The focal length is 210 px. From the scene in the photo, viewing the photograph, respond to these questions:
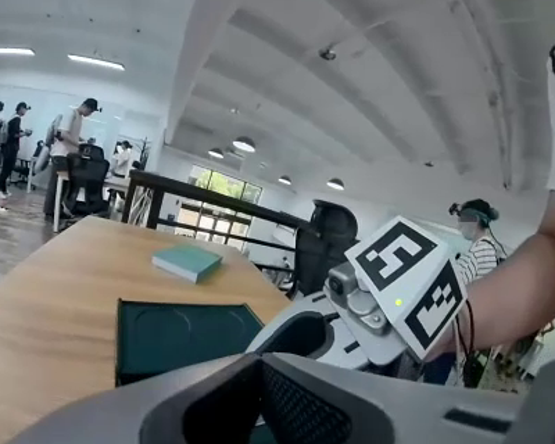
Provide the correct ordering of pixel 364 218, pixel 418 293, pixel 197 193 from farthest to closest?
pixel 364 218 → pixel 197 193 → pixel 418 293

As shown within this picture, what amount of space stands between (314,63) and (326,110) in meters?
1.448

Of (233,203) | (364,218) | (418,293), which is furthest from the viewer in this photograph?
(364,218)

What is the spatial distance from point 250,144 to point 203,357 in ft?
16.159

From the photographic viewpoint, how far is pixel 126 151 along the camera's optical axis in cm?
405.7

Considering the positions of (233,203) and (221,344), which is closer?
(221,344)

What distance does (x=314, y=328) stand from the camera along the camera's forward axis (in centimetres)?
17.9

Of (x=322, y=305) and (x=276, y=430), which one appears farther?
(x=322, y=305)

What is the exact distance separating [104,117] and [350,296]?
6.102m

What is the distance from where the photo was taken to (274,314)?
562 millimetres

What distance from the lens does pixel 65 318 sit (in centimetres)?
22.8

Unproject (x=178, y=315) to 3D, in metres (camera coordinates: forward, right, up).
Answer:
(0.291, -0.159, -0.149)

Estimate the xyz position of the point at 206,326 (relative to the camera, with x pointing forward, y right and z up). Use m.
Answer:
(0.294, -0.113, -0.167)

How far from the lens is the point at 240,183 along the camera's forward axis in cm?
648.5

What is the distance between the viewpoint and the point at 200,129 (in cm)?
560.3

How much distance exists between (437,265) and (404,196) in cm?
680.3

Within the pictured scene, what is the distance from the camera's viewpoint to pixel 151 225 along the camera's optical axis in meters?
1.040

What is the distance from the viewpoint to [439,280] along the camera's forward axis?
0.376 feet

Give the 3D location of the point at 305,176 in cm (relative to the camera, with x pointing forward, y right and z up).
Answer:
(724.0, 98.1, 155.5)

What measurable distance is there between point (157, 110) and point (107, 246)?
5.292 m

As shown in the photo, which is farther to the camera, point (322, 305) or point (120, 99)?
point (120, 99)

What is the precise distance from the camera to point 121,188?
2.090 meters

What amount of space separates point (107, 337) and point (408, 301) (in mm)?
405
